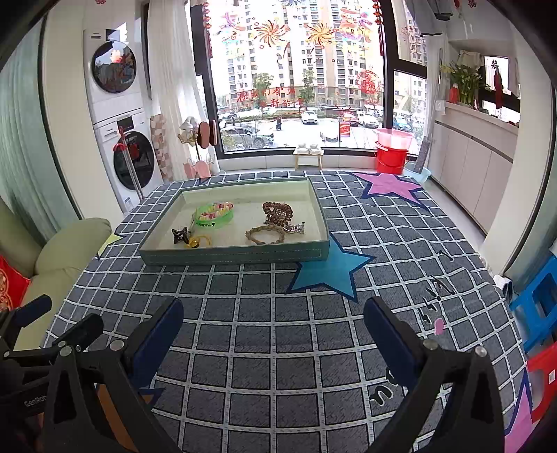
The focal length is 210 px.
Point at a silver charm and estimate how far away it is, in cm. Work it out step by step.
Pixel: (291, 228)
Edge pixels: (283, 227), (304, 228)
Size in pixels = √((304 - 283)² + (228 - 227)²) = 21 px
Actual size ≈ 3.4 cm
Depth = focal length · actual size / size in pixels = 210 · 3.4 / 21 = 34.0 cm
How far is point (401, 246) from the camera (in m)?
0.298
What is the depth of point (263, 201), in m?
0.435
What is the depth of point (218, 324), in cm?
22.7
